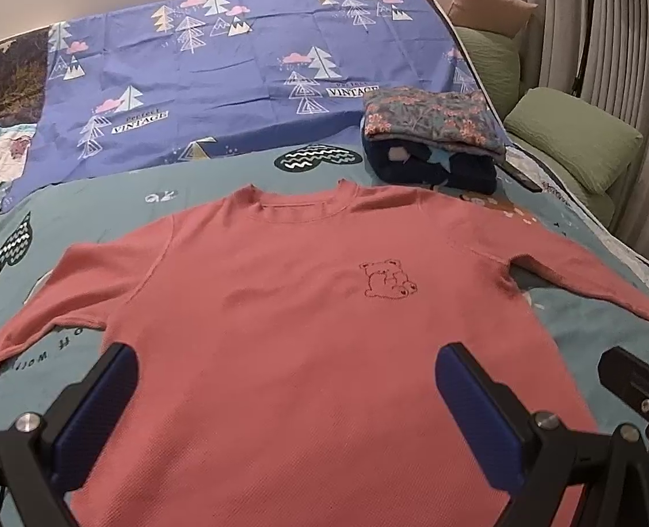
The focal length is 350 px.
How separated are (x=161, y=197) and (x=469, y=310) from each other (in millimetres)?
401

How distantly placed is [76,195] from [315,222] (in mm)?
446

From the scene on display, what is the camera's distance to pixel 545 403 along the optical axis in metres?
0.215

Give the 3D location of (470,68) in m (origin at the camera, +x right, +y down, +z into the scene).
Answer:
(0.551, -0.694, 1.065)

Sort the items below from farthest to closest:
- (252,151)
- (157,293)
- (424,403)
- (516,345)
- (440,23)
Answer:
(440,23) > (252,151) > (157,293) > (516,345) > (424,403)

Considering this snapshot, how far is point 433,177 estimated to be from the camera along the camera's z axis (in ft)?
1.578

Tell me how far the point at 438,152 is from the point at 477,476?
401 mm

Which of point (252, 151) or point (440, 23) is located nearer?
point (252, 151)

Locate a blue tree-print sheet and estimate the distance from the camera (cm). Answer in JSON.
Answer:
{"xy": [214, 74], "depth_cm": 88.0}

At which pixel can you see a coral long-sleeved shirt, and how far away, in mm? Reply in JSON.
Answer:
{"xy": [300, 344], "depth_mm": 257}

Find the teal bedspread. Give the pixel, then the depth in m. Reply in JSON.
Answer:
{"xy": [83, 230], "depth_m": 0.411}

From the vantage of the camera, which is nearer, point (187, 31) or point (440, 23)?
point (187, 31)

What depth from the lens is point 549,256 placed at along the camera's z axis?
35.3cm

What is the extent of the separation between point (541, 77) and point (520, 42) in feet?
0.645

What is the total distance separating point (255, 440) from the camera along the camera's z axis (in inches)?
7.68

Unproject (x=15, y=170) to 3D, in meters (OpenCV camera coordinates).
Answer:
(-0.866, -0.258, 0.690)

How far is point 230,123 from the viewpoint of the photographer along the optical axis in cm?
77.1

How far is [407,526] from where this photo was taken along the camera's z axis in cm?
15.6

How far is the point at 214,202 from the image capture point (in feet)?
1.344

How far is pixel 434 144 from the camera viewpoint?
1.468ft
